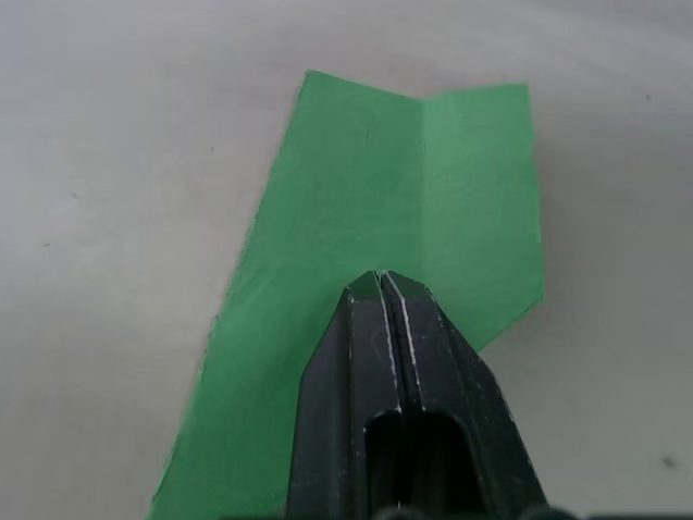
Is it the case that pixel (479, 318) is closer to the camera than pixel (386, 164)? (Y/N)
Y
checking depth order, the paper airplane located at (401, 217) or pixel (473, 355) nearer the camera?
Pixel (473, 355)
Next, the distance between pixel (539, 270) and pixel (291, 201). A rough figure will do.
67 millimeters
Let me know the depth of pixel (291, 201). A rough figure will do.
112 millimeters
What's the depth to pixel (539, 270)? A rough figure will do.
111 millimeters
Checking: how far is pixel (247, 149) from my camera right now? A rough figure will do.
121 millimeters
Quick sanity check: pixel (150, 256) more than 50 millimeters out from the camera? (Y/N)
Y
